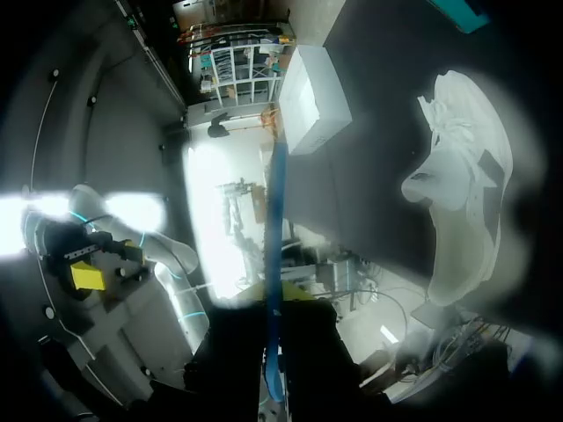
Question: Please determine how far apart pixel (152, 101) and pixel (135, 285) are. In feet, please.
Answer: 12.3 ft

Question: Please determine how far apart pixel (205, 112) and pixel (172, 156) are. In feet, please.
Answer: 5.0 ft

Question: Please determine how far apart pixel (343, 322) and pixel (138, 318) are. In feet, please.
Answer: 10.9 ft

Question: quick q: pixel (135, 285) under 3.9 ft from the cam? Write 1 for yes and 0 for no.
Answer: 0

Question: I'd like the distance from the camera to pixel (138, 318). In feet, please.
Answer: 6.7 ft

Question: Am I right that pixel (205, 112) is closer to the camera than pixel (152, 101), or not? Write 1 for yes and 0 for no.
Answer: 0

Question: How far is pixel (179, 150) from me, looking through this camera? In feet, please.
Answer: 14.2 ft

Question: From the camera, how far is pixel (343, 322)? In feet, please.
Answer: 8.0 ft

